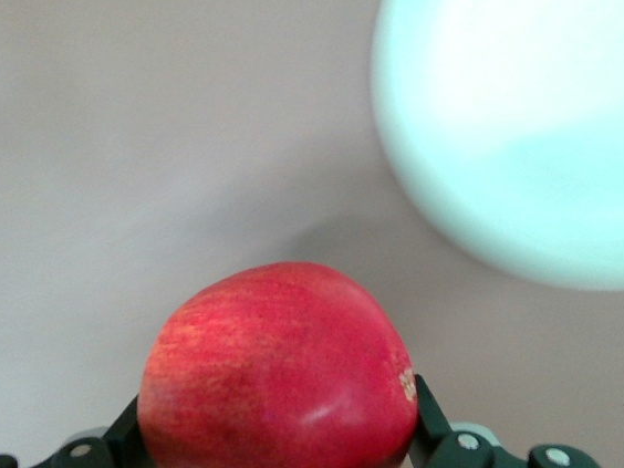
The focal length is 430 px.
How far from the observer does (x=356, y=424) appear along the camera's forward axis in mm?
105

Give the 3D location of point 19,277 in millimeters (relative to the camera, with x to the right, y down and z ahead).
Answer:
(-244, 36, 356)

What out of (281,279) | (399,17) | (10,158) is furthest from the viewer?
(10,158)

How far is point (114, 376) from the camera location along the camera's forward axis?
13.97 inches

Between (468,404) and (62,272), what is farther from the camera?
(62,272)

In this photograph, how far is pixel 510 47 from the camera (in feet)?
0.70

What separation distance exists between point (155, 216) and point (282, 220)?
0.10 meters

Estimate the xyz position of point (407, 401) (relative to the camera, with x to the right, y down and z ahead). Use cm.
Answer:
(2.6, 4.6, 11.8)

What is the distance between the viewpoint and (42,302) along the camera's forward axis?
35.6 cm

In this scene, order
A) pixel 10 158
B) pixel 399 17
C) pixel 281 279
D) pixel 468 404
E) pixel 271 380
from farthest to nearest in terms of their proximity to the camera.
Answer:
pixel 10 158, pixel 468 404, pixel 399 17, pixel 281 279, pixel 271 380

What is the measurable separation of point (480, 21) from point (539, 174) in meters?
0.09

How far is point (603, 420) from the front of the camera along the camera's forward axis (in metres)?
0.26

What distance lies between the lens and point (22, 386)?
1.276 ft

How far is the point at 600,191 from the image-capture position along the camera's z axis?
0.722ft

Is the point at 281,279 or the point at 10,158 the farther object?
the point at 10,158

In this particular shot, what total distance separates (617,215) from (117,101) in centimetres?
31.0

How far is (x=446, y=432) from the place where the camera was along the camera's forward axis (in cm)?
11.4

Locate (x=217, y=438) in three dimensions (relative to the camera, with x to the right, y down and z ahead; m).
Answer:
(-0.022, 0.049, 0.102)

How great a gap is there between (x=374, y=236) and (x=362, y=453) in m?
0.17

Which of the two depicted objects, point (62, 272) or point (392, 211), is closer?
point (392, 211)

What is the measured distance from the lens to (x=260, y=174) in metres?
0.28

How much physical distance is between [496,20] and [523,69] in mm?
28

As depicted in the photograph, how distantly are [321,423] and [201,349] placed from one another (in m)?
0.04
